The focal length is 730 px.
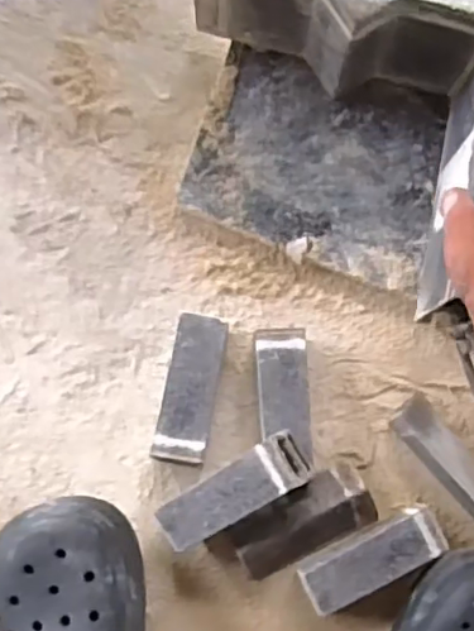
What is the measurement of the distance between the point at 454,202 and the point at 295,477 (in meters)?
0.221

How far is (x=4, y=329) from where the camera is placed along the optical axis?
61.9 cm

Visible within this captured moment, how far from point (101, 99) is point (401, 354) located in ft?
1.064

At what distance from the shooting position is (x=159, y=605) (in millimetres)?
573

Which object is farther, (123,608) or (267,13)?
(267,13)

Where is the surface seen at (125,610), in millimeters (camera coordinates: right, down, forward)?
(-79, 211, 519)

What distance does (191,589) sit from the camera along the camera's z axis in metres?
0.575

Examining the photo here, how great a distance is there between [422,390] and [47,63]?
1.333 ft

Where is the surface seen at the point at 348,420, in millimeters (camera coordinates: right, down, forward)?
(95, 90, 608)

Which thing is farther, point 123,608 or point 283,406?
point 283,406

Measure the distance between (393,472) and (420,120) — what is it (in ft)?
0.999

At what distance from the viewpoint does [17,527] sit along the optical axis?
531 millimetres

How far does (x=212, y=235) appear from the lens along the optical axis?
641 millimetres

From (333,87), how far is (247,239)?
0.141 metres

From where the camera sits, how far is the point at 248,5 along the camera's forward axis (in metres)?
0.600

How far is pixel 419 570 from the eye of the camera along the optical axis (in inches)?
21.93

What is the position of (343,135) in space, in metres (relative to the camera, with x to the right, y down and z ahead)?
(0.094, -0.149, 0.644)

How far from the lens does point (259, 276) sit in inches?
24.97

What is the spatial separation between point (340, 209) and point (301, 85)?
110 millimetres

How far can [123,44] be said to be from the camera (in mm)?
670
